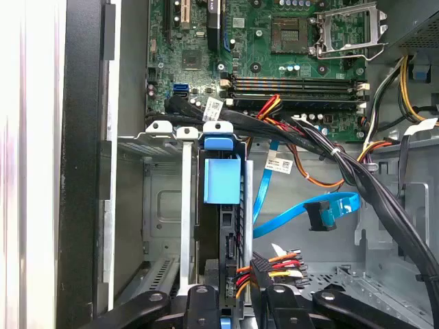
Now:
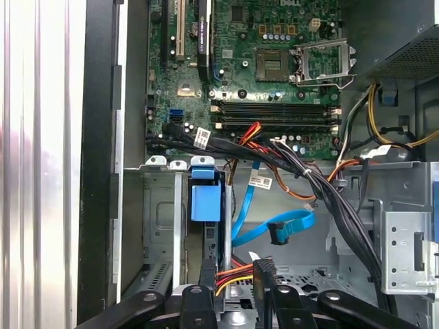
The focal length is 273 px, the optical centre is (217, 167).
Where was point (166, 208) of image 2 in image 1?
[169, 198]
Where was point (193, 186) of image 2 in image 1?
[206, 160]
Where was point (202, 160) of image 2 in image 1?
[217, 126]
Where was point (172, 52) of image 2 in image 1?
[176, 19]
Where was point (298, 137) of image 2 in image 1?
[319, 116]
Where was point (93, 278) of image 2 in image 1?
[78, 276]
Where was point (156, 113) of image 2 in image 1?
[158, 89]
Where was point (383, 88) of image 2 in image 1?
[414, 62]
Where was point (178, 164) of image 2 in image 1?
[186, 131]
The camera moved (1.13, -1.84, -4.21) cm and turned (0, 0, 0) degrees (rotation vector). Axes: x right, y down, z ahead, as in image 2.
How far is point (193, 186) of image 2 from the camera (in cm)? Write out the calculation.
Match in image 1: (206, 160)
Lens distortion: small
Without the rotation = (206, 160) rotated by (0, 0, 0) degrees = (206, 160)
Parallax in y = 160 - 186 = -26 px
Pixels from centre = 160 - 167 = -7 px
Depth = (focal length * move down - pixels from centre * move ahead) / parallax = (273 * (-1.84) - (-7) * (-4.21)) / (-26) = (-502.32 - 29.47) / (-26) = -531.79 / (-26) = 20.5 cm
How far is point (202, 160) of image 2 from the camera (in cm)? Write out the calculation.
Match in image 1: (217, 126)
Lens distortion: small
Without the rotation = (217, 126) rotated by (0, 0, 0) degrees = (217, 126)
Parallax in y = 126 - 160 = -34 px
Pixels from centre = 126 - 167 = -41 px
Depth = (focal length * move down - pixels from centre * move ahead) / parallax = (273 * (-1.84) - (-41) * (-4.21)) / (-34) = (-502.32 - 172.61) / (-34) = -674.93 / (-34) = 19.9 cm
